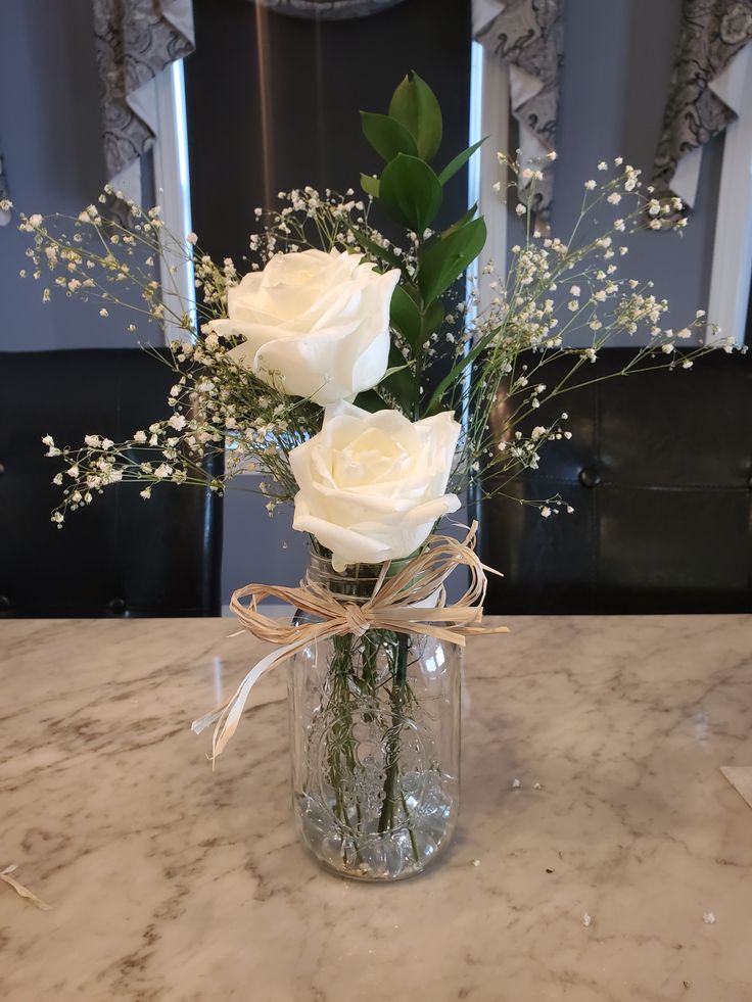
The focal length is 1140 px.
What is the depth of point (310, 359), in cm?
54.8
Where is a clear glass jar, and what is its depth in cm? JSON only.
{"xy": [374, 741], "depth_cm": 64.1}
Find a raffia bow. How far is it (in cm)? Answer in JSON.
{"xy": [360, 617], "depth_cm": 59.7}
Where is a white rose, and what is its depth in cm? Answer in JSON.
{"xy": [314, 324], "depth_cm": 55.2}
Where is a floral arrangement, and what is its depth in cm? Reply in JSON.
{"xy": [364, 398], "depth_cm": 63.1}
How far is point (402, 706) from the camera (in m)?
0.64
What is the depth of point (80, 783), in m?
0.73
